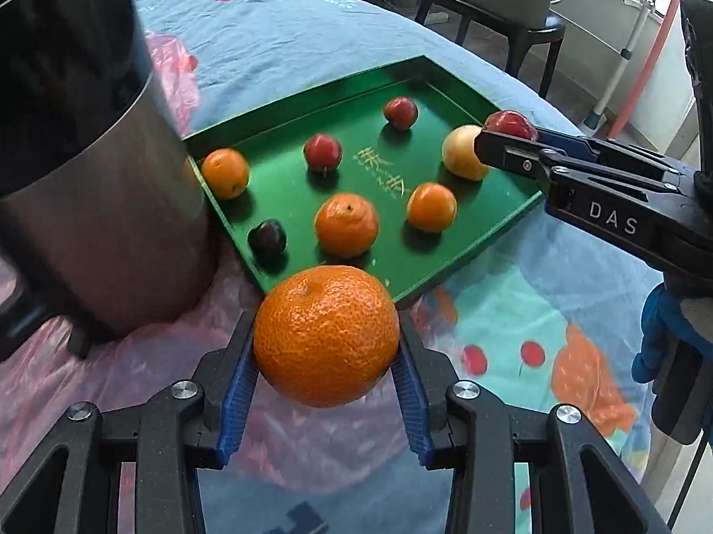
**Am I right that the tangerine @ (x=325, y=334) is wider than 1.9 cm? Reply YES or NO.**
YES

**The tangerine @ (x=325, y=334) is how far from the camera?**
The camera is separated from the tangerine @ (x=325, y=334) by 9.1 cm.

